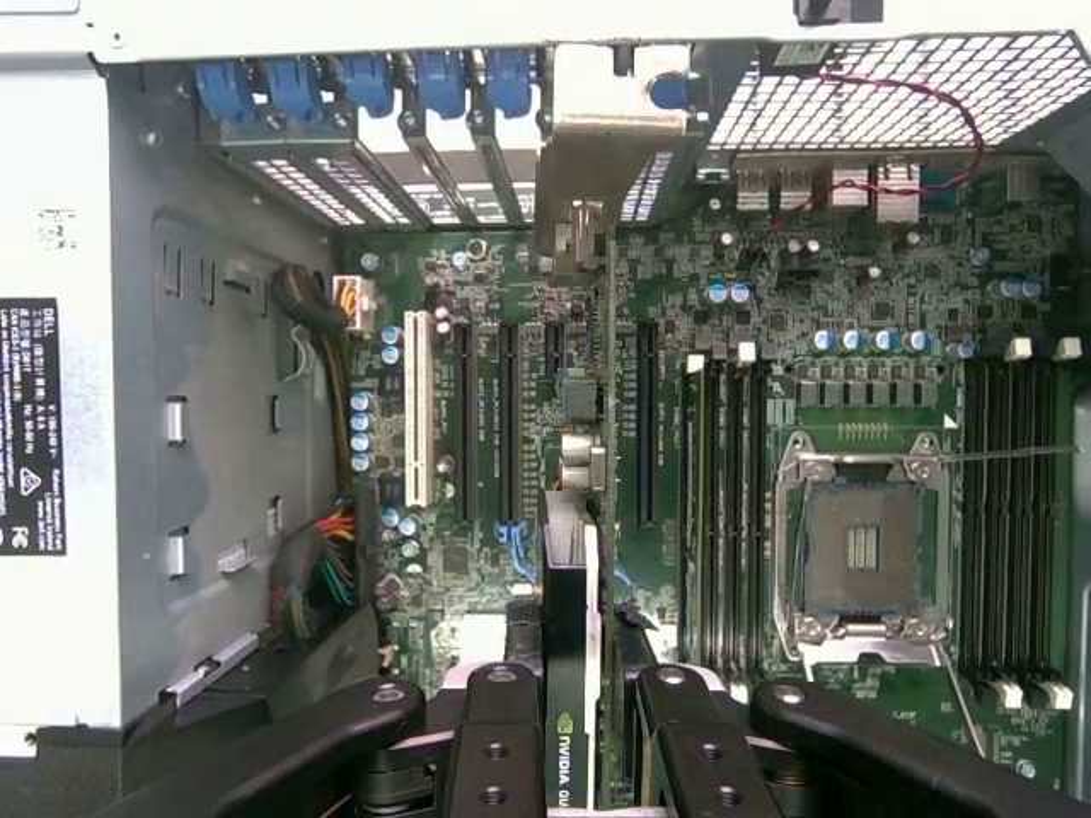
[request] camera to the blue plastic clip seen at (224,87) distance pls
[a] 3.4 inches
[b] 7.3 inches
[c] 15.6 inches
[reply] b
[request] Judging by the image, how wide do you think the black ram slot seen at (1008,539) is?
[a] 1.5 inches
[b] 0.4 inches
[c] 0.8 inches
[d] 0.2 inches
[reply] a
